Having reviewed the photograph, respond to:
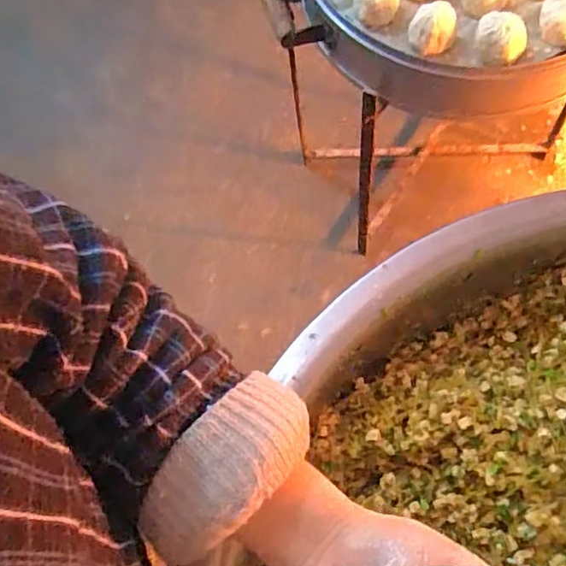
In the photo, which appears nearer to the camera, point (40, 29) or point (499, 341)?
point (499, 341)

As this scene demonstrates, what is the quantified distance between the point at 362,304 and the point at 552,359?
193mm

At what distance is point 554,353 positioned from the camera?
0.508 m

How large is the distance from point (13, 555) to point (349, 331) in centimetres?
30.3

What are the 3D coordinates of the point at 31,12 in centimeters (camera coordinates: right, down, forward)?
(-62.4, -67.6, 159.2)

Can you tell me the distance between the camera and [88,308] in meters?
0.297

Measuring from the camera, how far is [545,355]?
1.675 ft

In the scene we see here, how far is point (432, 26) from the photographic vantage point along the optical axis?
840 mm

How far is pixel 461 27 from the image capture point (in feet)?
2.973

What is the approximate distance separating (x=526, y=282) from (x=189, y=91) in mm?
1180

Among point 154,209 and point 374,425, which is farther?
point 154,209

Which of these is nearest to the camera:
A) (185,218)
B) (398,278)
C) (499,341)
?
(398,278)

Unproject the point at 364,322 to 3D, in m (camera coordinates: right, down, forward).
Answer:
(0.066, 0.032, 0.456)

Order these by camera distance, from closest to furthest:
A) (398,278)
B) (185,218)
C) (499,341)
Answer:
(398,278) → (499,341) → (185,218)

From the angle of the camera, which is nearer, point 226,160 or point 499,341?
point 499,341

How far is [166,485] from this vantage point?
0.299 metres

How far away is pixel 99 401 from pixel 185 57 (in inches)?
53.80

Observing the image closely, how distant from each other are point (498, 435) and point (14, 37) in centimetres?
156.6

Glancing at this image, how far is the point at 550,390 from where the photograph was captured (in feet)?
1.588

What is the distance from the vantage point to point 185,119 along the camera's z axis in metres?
1.512

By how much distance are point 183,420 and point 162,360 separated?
0.034 metres

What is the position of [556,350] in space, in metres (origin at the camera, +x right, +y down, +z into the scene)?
(0.249, 0.062, 0.508)

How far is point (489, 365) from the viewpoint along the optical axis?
20.29 inches
